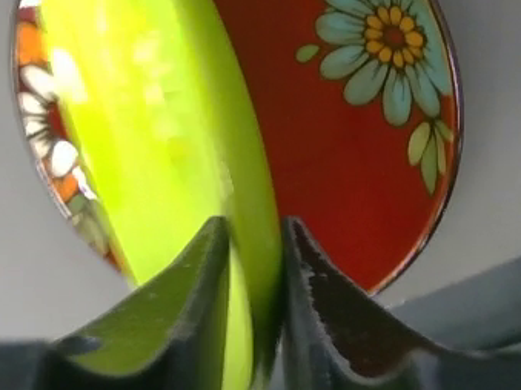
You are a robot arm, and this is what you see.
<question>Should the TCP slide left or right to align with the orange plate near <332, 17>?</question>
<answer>Right.</answer>
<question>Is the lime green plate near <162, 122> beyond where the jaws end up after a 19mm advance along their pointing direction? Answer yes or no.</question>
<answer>Yes.</answer>
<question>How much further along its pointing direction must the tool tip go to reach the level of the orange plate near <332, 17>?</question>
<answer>5.5cm.</answer>
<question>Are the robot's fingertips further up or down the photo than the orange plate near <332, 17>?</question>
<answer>Down.</answer>
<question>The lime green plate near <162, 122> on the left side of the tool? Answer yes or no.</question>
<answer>Yes.</answer>
